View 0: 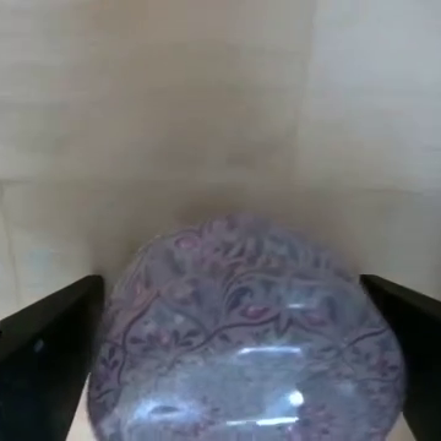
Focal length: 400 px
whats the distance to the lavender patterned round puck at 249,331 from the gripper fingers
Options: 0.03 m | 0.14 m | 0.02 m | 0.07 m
0.03 m
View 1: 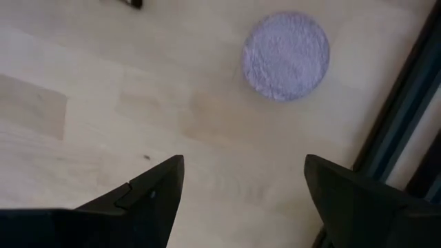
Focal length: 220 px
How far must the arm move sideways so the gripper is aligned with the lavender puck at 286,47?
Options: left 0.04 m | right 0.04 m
right 0.04 m
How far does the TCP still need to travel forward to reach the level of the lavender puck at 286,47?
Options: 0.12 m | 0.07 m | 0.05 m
0.07 m
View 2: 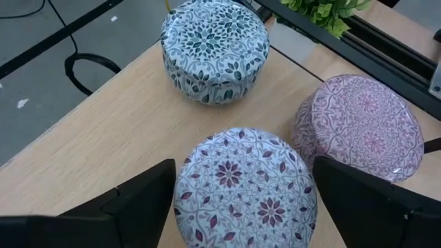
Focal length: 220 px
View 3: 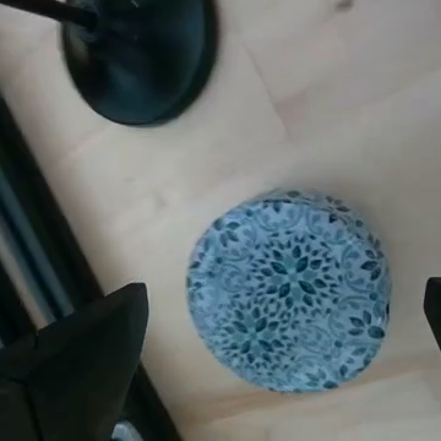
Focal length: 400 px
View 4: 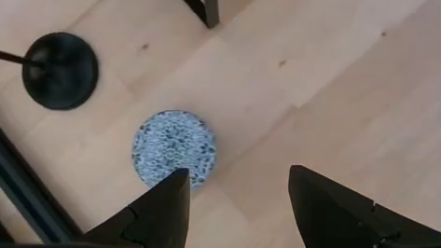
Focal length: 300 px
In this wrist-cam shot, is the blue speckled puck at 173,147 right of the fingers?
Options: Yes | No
No
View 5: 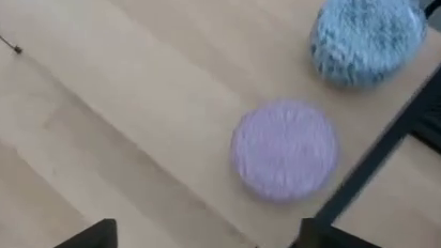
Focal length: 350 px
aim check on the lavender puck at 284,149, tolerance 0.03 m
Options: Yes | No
No
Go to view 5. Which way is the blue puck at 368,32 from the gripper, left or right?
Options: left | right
right
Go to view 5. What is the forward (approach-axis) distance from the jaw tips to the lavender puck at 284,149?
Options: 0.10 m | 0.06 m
0.10 m
